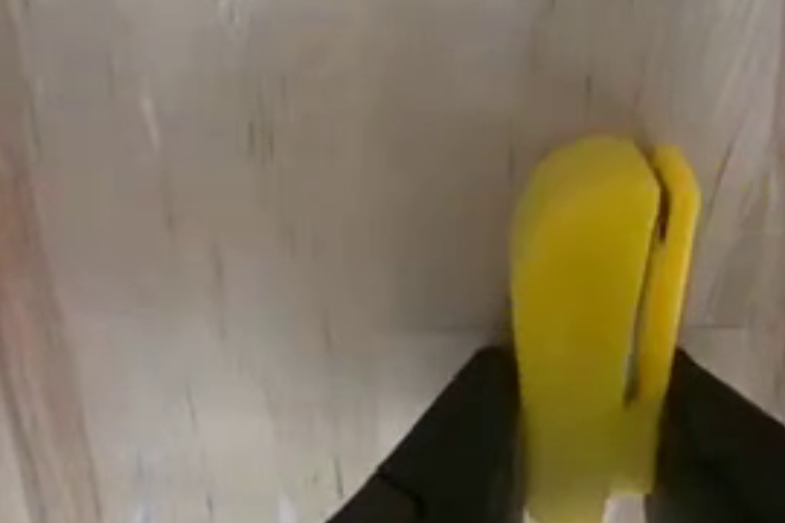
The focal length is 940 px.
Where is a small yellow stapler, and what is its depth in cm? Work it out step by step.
Position in the image: (597, 321)
Endpoints: (511, 324), (672, 351)
Apparent size = √((672 - 511)² + (351 - 324)²) = 163 px
Actual size ≈ 1.6 cm
Distance from the camera = focal length · actual size / apparent size = 940 · 1.6 / 163 = 9.2 cm
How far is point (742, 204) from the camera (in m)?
0.095
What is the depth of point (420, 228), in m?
0.096
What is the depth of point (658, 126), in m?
0.092
